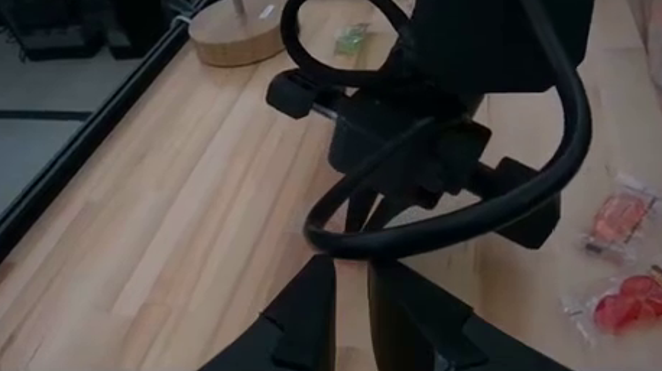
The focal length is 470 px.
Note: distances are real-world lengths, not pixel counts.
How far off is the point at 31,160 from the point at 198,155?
75.18 inches

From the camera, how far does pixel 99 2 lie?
234.9 cm

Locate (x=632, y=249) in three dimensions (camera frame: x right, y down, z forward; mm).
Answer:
(192, 41, 309)

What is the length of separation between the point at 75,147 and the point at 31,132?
6.654 ft

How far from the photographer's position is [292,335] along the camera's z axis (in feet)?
0.218

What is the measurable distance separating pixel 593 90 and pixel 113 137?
18.53 inches

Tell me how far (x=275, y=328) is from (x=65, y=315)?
334 mm

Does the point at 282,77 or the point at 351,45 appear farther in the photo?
the point at 351,45

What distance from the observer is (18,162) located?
1.956 meters

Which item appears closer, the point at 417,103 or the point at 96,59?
the point at 417,103

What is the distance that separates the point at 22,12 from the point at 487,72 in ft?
10.114

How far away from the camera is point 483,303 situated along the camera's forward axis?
296 mm

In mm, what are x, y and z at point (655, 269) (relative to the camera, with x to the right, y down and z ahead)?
(198, 51, 296)

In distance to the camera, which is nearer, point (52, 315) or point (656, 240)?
point (656, 240)

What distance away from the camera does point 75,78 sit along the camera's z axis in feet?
7.976

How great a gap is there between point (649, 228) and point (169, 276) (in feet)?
1.099

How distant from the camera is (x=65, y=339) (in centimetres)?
31.8

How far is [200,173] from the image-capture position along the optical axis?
1.400 feet

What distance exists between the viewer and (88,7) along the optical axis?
2.419m

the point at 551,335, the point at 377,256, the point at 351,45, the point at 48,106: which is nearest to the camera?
the point at 377,256

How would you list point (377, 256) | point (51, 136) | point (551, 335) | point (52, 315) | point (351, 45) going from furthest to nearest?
point (51, 136) > point (351, 45) > point (52, 315) > point (551, 335) > point (377, 256)

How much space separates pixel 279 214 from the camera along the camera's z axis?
1.233 feet

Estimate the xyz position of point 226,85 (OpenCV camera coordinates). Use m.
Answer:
(-0.120, -0.114, 0.529)
